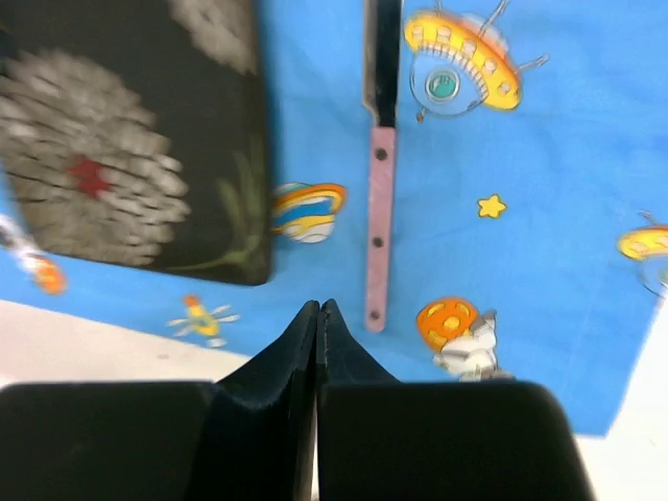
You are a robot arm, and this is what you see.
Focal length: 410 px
| distance between the knife handle near (378, 230) and pixel (438, 348) | 81mm. |
| pixel (15, 229) to pixel (366, 338) straight line | 288mm. |
| pixel (586, 216)–the plate near (125, 136) distance | 249mm. |
| farther object (pixel (15, 229) | the plate near (125, 136)) | Pixel (15, 229). |
| depth at pixel (438, 348) | 241mm. |
